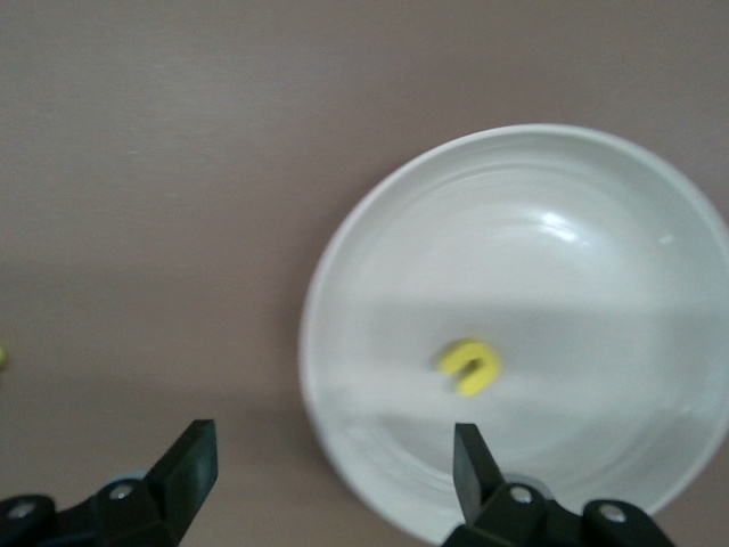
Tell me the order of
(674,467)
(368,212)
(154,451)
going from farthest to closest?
1. (154,451)
2. (674,467)
3. (368,212)

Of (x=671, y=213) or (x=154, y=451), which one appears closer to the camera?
(x=671, y=213)

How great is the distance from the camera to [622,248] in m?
0.205

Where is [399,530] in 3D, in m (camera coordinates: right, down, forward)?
(0.017, 0.137, 0.234)

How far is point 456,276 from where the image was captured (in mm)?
210

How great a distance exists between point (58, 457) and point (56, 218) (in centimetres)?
12.5

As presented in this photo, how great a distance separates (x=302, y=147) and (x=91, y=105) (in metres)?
0.101

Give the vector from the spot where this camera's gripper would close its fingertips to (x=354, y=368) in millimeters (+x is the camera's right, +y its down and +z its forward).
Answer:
(5, -15, 48)

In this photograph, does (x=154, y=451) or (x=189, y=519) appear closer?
(x=189, y=519)

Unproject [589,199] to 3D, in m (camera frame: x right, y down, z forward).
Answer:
(0.101, -0.034, 0.200)

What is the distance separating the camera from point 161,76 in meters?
0.204

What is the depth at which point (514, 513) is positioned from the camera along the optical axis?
100mm

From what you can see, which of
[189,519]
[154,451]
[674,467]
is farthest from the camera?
[154,451]

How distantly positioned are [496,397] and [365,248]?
0.326 ft

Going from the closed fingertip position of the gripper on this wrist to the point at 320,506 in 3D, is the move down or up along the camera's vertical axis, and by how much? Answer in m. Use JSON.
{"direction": "down", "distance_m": 0.063}

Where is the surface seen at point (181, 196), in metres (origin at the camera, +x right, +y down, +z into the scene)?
(-0.089, -0.038, 0.211)

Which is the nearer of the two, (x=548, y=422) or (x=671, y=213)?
(x=671, y=213)

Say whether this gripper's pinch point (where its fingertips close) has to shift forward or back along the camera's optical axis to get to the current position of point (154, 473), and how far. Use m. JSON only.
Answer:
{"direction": "back", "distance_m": 0.047}

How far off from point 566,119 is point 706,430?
0.519ft

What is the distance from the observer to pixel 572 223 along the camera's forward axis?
205mm

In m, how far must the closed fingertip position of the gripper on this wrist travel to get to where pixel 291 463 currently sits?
0.081

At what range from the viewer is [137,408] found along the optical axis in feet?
0.740

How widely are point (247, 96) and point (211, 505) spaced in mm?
210

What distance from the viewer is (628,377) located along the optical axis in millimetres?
214

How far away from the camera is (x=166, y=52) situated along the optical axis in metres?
0.202

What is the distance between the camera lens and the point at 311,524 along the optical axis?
9.20 inches

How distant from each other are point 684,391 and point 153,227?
26.6cm
